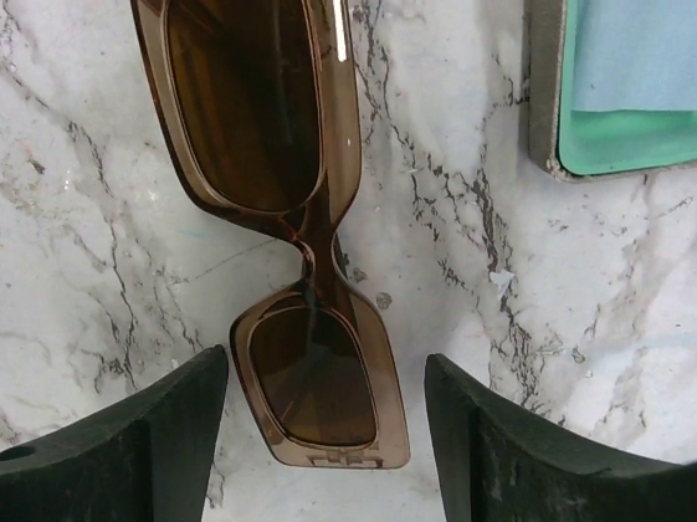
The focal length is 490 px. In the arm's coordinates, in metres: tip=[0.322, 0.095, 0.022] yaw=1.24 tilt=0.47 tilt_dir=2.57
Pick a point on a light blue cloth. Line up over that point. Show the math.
Light blue cloth: pixel (650, 55)
Going straight down, the gripper lands at: (323, 365)
Error right in the image ≈ 0.085 m
Error up in the image ≈ 0.084 m
Image right, in the arm's axes = (cos(yaw), sin(yaw)) = (cos(1.24), sin(1.24)) = (0.325, 0.946)
Image up, in the arm's axes = (-sin(yaw), cos(yaw)) = (-0.946, 0.325)
Move = error right * image right + error up * image up = 0.085 * (0.325, 0.946) + 0.084 * (-0.946, 0.325) = (-0.052, 0.108) m
Target = tip + move = (0.322, 0.095) + (-0.052, 0.108) = (0.270, 0.203) m
Distance to move = sqrt((-0.052)^2 + 0.108^2) = 0.120 m
Lined up before the move (within 0.02 m)? 0.120 >= 0.02, so no
